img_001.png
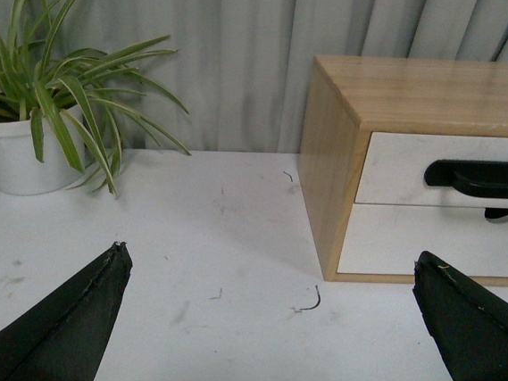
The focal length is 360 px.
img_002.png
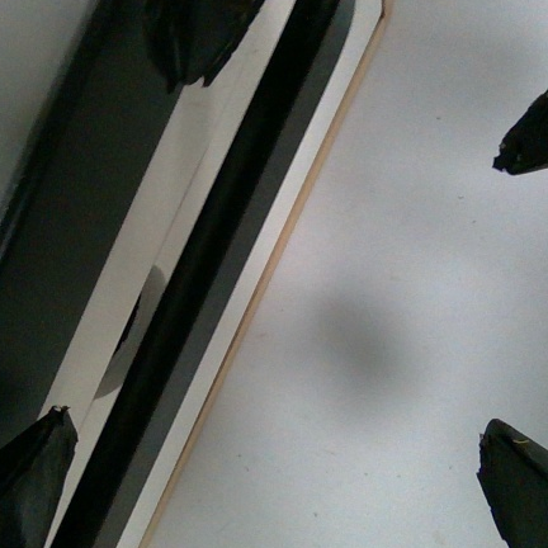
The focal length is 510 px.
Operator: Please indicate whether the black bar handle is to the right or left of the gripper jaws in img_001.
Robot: right
